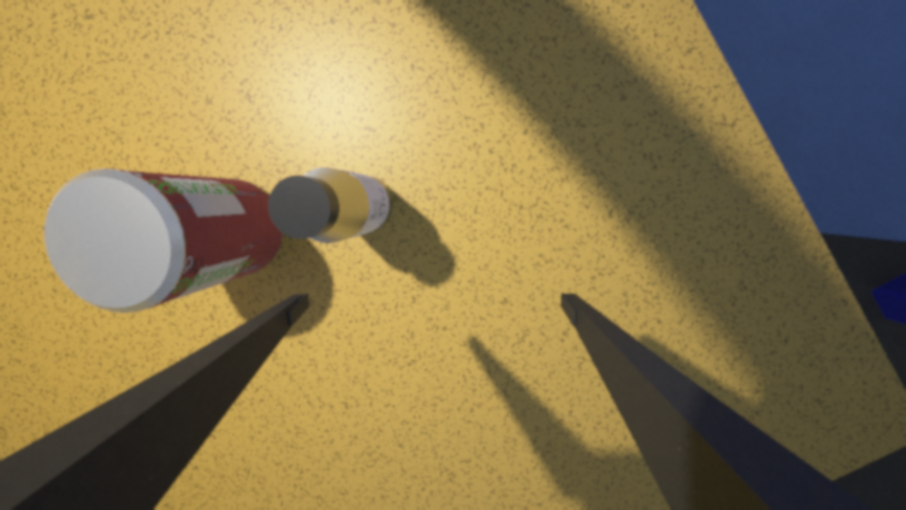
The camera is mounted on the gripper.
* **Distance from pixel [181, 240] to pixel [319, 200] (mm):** 77
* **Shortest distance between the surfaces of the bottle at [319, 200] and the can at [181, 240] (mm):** 44
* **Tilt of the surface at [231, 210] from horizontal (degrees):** 90
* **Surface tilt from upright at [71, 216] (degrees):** 90
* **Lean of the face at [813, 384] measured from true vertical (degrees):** 90
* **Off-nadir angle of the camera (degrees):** 9
